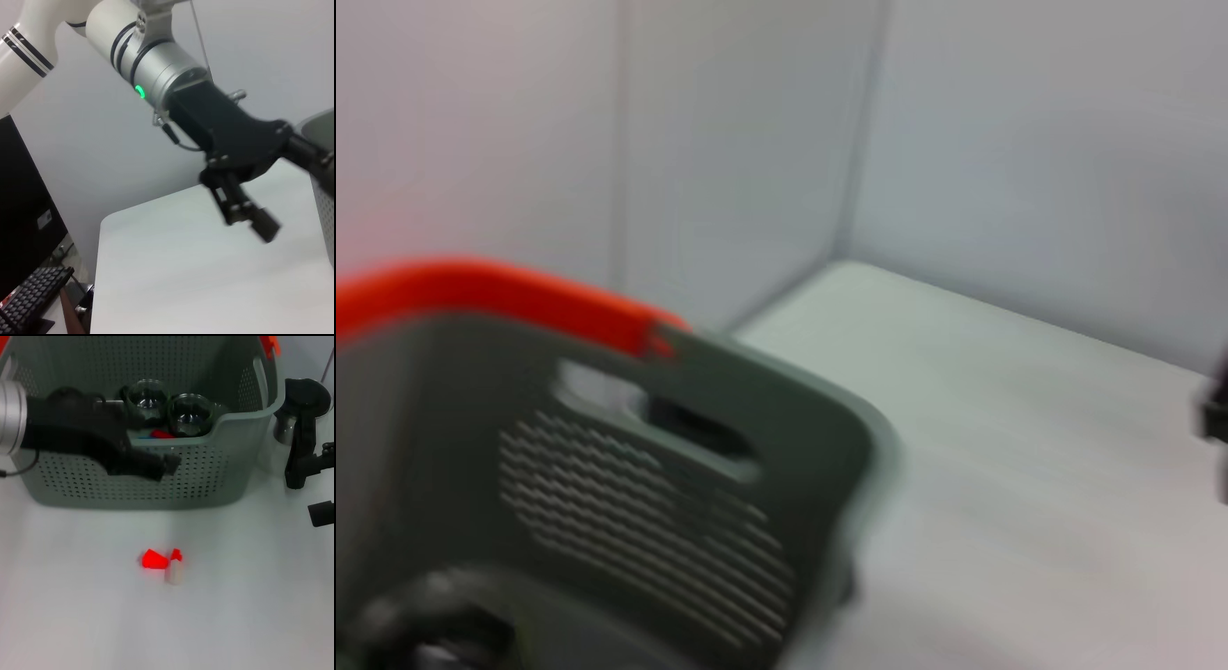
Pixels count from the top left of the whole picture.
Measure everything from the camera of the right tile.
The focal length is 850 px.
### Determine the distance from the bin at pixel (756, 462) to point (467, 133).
approximately 8.2 inches

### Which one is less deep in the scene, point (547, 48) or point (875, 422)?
point (875, 422)

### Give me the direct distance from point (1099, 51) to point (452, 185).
approximately 21.5 inches

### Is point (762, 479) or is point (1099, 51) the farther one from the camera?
point (1099, 51)

